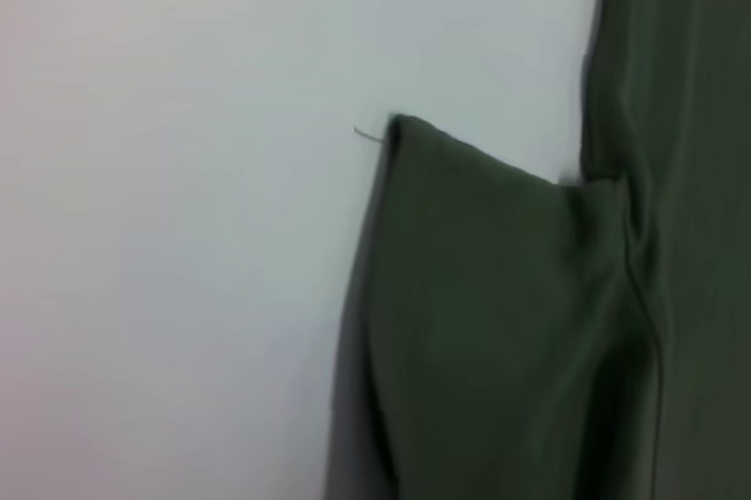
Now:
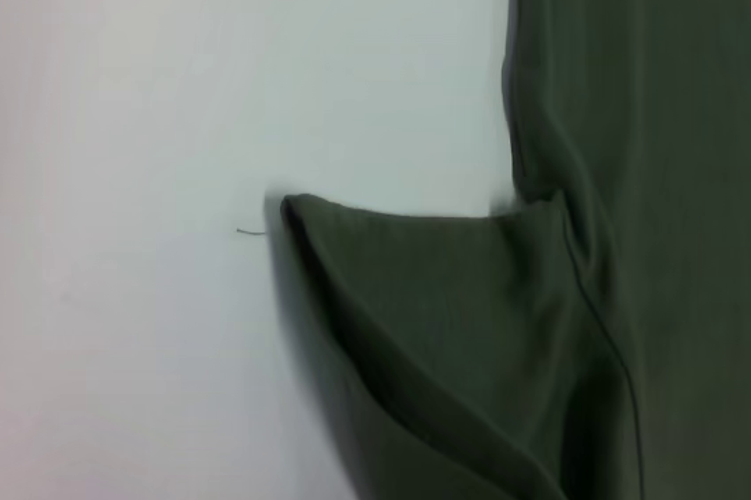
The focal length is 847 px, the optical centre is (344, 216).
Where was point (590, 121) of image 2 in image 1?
[650, 124]
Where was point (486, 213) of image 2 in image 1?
[556, 181]
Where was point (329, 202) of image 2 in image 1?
[437, 131]
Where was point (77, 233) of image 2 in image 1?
[237, 96]
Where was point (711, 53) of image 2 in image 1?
[749, 96]
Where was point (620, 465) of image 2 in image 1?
[643, 425]
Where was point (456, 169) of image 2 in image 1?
[537, 134]
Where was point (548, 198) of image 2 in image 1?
[614, 178]
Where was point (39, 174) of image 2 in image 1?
[214, 36]
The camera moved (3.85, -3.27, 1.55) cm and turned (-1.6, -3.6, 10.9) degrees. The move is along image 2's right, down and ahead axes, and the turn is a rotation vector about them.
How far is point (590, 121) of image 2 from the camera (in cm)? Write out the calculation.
In image 1: (650, 124)
Lens distortion: small
Without the rotation = (650, 124) rotated by (1.6, 3.6, -10.9) degrees = (687, 34)
Parallax in x = 687 - 590 = 97 px
Pixels from centre = 687 - 344 = 343 px
Depth = (focal length * move right - pixels from centre * move ahead) / parallax = (847 * 3.85 - 343 * 1.55) / 97 = (3260.95 - 531.65) / 97 = 2729.3 / 97 = 28.1 cm
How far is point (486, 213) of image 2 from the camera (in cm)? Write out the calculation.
In image 1: (556, 181)
Lens distortion: small
Without the rotation = (556, 181) rotated by (1.6, 3.6, -10.9) degrees = (601, 111)
Parallax in x = 601 - 486 = 115 px
Pixels from centre = 601 - 344 = 257 px
Depth = (focal length * move right - pixels from centre * move ahead) / parallax = (847 * 3.85 - 257 * 1.55) / 115 = (3260.95 - 398.35) / 115 = 2862.6 / 115 = 24.9 cm
